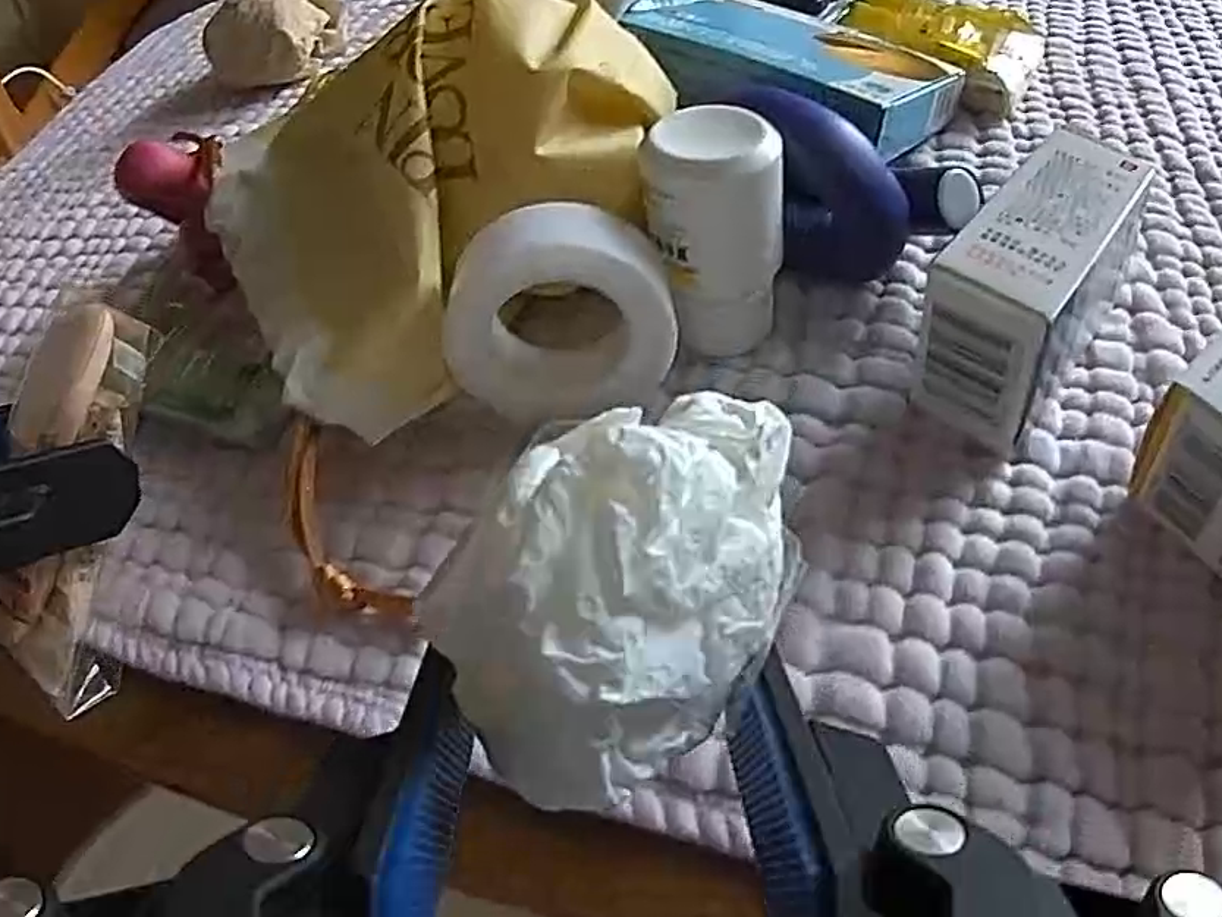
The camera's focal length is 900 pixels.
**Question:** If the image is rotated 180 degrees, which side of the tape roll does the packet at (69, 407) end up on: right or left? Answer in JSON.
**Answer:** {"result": "right"}

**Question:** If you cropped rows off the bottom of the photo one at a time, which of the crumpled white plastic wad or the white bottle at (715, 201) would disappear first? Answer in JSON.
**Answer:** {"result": "the crumpled white plastic wad"}

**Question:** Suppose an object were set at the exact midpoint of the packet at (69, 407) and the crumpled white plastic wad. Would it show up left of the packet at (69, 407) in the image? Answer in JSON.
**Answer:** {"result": "no"}

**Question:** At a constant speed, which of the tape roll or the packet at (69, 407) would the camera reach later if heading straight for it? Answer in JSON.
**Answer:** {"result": "the tape roll"}

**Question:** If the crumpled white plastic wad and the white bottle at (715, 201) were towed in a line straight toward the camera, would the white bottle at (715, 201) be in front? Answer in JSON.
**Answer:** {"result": "no"}

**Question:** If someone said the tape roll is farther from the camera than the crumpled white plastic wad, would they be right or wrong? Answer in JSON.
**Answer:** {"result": "right"}

